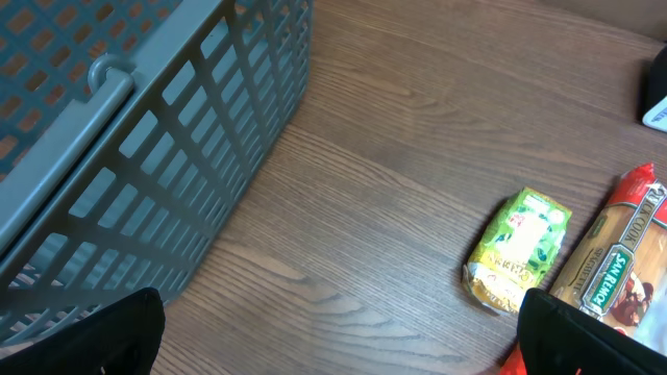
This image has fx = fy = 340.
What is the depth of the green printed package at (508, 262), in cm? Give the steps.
Actual size ≈ 13.6 cm
Endpoints: (484, 304), (548, 198)
Size in pixels = √((548 - 484)² + (304 - 198)²) = 124 px
Depth = focal length · actual size / size in pixels = 340 · 13.6 / 124 = 37.3 cm
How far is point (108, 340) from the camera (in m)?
0.074
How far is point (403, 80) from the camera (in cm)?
47.4
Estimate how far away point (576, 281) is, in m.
0.343
